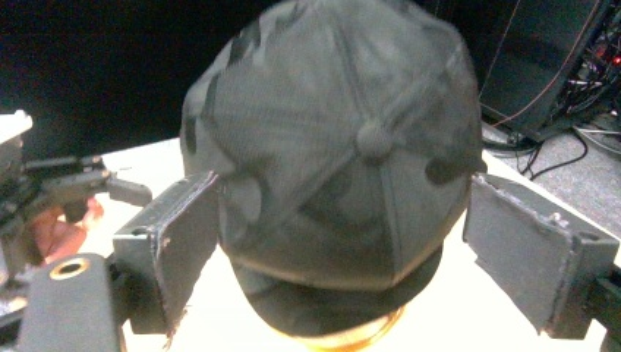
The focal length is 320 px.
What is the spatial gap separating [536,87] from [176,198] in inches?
62.00

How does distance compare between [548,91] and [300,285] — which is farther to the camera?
[548,91]

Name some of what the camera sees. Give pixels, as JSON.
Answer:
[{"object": "cap", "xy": [330, 147]}]

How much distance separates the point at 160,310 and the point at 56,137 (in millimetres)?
1203

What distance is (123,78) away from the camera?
986 millimetres

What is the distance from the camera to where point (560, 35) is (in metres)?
1.114

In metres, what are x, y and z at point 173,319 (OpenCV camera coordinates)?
(-0.031, 0.032, 0.071)

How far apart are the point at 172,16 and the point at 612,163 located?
6.123 ft

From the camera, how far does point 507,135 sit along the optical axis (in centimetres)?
152.8

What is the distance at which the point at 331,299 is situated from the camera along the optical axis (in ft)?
0.858

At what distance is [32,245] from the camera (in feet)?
0.787

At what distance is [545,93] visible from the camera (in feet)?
4.140

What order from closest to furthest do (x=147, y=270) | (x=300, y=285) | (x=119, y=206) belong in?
(x=147, y=270) → (x=300, y=285) → (x=119, y=206)

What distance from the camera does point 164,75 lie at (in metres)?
1.038

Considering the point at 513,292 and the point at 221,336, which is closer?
the point at 513,292

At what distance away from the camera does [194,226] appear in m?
0.081

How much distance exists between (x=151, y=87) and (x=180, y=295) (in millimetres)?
1134

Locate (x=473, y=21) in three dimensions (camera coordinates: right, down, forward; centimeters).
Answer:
(66.3, -62.5, 126.9)
